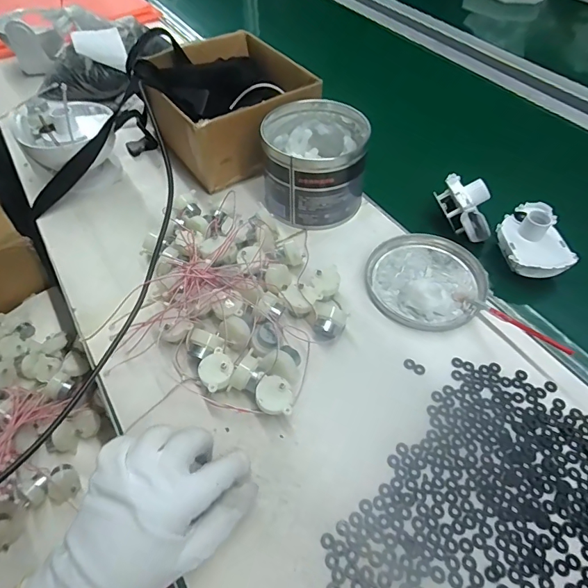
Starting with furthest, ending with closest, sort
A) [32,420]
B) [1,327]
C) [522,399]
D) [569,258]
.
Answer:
[1,327] → [32,420] → [569,258] → [522,399]

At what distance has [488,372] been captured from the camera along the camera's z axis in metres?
0.402

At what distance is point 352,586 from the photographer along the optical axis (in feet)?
0.998

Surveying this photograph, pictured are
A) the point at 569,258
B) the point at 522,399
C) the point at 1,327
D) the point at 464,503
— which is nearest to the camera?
the point at 464,503

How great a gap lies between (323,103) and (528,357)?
37.5 cm

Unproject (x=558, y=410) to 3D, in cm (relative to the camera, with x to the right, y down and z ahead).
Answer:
(24.0, 10.5, 37.8)

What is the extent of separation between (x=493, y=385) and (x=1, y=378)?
565 millimetres

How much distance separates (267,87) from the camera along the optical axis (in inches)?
23.87

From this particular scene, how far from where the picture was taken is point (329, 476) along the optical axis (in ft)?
1.153

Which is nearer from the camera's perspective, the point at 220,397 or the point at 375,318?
the point at 220,397

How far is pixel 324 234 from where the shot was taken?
51.5cm

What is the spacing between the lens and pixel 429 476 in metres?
0.348

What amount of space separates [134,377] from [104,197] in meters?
0.287

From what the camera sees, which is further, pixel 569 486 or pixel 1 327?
pixel 1 327

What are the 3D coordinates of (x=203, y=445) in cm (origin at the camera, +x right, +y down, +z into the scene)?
(-7.0, 11.6, 32.1)

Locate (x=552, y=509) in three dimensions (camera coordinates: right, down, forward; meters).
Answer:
(0.204, 0.170, 0.331)

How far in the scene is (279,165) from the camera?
489mm

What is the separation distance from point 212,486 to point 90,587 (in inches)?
3.59

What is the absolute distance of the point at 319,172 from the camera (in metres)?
0.471

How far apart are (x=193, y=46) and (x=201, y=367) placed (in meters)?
0.490

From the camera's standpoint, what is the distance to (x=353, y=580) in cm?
30.6

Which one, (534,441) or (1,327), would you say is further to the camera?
(1,327)

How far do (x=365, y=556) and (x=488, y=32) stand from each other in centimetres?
124.8
